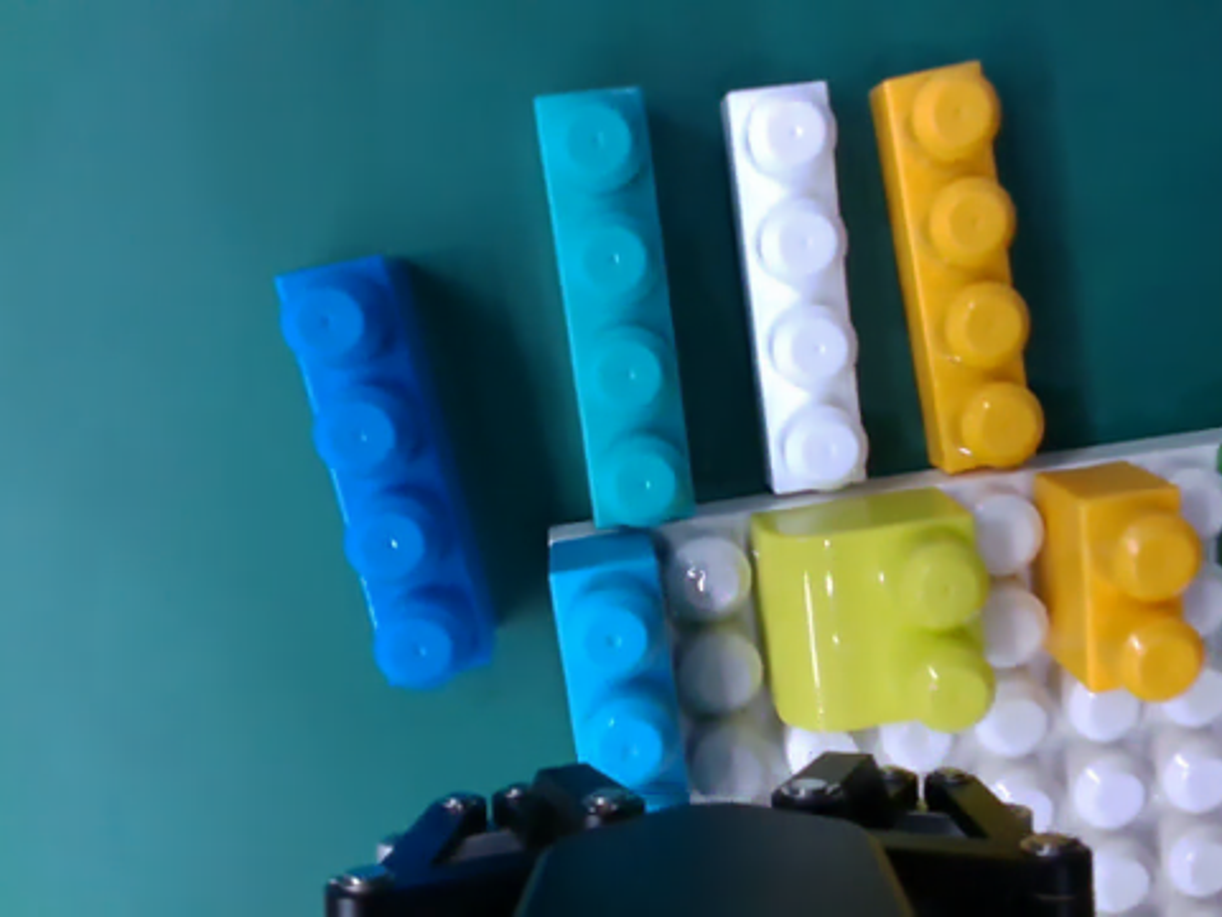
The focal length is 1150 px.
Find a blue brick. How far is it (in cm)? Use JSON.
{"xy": [344, 301], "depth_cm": 30.8}
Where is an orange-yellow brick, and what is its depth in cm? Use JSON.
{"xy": [933, 105], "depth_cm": 34.0}
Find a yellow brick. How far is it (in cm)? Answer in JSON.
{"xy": [1121, 556], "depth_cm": 33.2}
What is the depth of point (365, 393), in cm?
31.5
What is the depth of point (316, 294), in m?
0.307
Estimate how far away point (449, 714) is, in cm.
39.2
